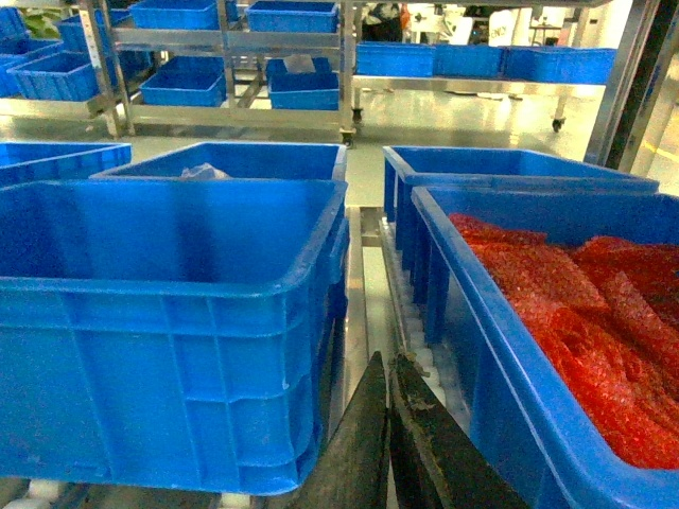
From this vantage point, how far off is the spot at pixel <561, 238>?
about 61.1 cm
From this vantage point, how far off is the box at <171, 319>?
about 24.7 cm
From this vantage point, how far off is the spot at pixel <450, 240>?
about 37.1 cm
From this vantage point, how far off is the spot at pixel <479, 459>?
about 7.0 cm
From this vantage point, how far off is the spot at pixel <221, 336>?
about 25.1 cm
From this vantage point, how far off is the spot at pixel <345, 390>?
about 44.2 cm
